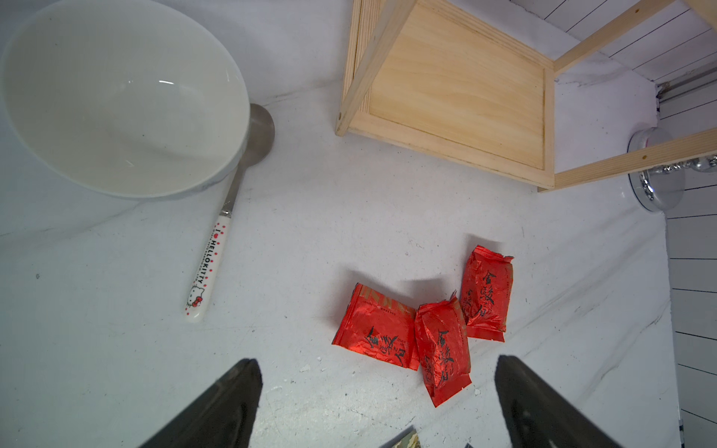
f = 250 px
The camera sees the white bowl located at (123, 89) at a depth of eighteen centimetres.
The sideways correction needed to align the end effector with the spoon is ten centimetres to the left.
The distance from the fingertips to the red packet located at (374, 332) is fifteen centimetres.
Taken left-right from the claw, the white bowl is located eighteen centimetres to the left.
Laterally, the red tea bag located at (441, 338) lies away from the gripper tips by seven centimetres to the right.
